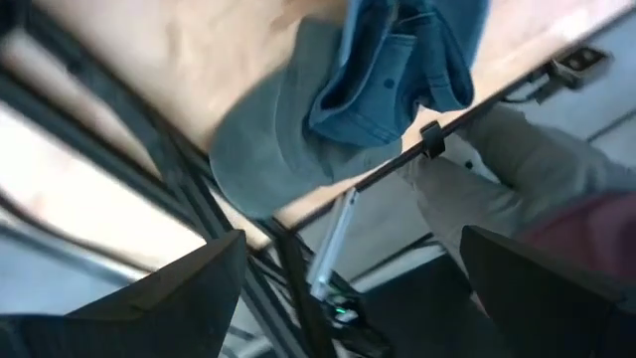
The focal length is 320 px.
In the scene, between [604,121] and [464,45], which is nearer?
[464,45]

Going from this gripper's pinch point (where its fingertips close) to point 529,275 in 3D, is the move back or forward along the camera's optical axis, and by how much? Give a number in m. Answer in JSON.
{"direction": "back", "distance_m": 0.035}

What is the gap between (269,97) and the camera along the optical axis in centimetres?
30.2

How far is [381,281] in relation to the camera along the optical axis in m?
2.019

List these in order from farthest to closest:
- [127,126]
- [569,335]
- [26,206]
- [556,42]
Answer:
[556,42], [26,206], [127,126], [569,335]

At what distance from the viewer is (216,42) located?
0.277 m

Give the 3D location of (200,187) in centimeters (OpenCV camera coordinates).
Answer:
(-10.4, 0.4, 27.8)

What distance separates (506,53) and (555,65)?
2.73 inches

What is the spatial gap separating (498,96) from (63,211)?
529 millimetres

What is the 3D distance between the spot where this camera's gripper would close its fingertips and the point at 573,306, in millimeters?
62

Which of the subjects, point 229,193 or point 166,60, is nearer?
point 166,60

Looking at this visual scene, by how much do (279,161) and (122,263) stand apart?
0.233m

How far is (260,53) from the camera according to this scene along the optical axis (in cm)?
29.5

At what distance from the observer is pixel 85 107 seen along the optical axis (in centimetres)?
26.0

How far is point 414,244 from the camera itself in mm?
2013

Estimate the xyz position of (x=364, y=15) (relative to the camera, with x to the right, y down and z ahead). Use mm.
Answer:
(37, -142, 273)

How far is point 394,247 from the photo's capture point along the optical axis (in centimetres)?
197.7

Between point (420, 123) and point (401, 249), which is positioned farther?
point (401, 249)

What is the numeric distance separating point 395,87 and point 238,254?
0.244 metres

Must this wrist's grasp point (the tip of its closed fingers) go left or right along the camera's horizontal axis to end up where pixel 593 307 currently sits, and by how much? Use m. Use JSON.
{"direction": "right", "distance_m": 0.040}

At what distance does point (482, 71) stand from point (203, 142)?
34.4 centimetres

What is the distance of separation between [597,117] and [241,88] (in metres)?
2.612

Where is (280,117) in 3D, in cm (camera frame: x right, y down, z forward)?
(-3.7, -6.0, 30.1)

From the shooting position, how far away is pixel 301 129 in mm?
286

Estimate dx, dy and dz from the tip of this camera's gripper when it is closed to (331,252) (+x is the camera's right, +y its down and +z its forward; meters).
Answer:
(0.004, 0.070, 0.303)

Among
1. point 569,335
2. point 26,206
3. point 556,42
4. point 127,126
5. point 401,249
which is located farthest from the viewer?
point 401,249

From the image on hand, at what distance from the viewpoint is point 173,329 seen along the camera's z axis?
0.065m
